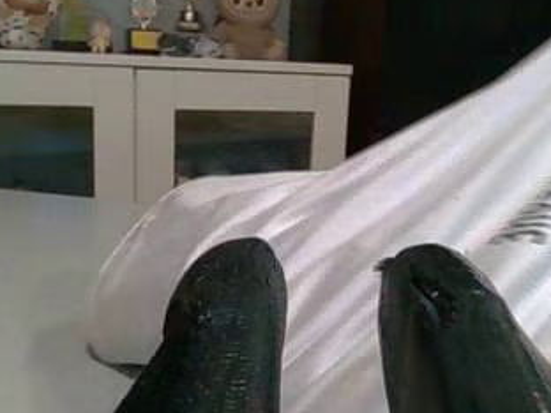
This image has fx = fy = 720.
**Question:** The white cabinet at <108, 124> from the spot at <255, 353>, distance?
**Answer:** My estimate is 107.4 centimetres.

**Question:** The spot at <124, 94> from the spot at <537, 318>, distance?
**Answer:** My estimate is 93.8 centimetres.

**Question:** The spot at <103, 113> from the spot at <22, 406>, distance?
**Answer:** My estimate is 77.3 centimetres.

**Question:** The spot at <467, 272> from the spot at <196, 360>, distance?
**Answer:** My estimate is 3.4 centimetres.

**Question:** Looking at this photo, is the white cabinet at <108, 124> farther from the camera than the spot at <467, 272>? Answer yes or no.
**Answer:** yes

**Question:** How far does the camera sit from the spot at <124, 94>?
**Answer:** Roughly 110.4 centimetres from the viewpoint.

